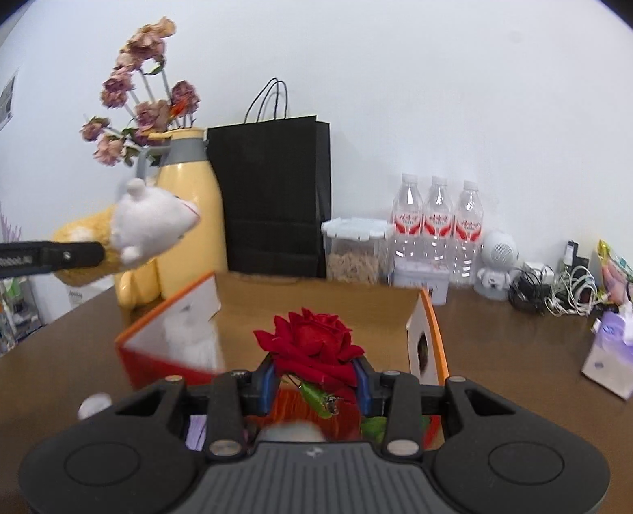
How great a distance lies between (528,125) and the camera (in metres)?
0.49

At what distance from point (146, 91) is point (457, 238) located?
915 millimetres

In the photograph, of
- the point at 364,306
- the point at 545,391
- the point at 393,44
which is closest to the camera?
the point at 545,391

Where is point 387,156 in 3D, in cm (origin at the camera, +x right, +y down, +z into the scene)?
(14.7, -21.5, 60.3)

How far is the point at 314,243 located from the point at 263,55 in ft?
1.57

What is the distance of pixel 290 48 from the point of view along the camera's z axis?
0.58m

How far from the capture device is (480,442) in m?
0.05

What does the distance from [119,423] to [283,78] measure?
2.350 feet

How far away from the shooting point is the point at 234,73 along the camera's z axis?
62.8 cm

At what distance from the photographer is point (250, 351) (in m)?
0.38

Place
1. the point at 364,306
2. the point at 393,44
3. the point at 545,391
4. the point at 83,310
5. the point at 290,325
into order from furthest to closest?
the point at 393,44 → the point at 83,310 → the point at 364,306 → the point at 545,391 → the point at 290,325

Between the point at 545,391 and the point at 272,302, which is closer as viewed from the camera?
the point at 545,391

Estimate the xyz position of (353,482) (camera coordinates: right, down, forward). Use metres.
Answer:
(0.007, 0.040, 0.043)

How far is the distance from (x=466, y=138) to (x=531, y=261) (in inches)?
12.21

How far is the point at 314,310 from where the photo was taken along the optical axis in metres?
0.45

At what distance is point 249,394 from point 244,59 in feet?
2.50

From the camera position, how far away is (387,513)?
0.03m

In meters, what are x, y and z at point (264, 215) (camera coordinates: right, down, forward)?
(-0.103, -0.084, 0.592)

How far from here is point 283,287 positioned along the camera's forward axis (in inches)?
17.85

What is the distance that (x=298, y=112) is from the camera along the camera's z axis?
62.3 centimetres

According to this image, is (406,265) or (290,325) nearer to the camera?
(290,325)

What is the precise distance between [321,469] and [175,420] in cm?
4.4

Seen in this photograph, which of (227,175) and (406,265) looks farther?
(227,175)
